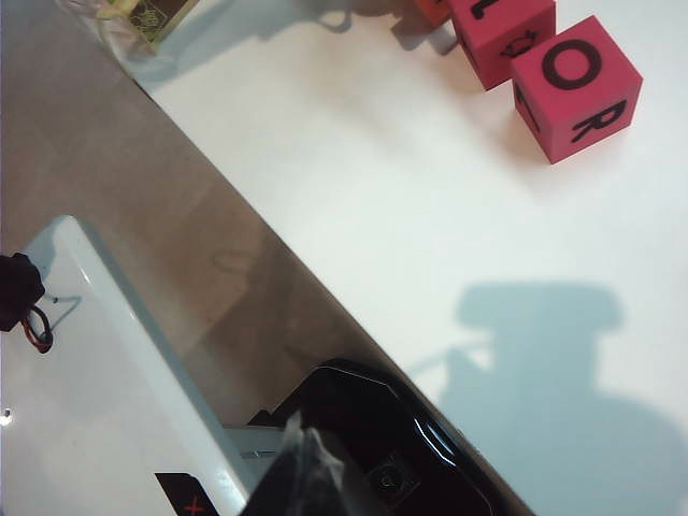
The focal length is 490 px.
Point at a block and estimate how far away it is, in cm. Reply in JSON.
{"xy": [576, 85], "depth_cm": 26.7}
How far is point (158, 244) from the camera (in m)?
1.437
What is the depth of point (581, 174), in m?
0.303
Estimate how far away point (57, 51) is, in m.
1.868
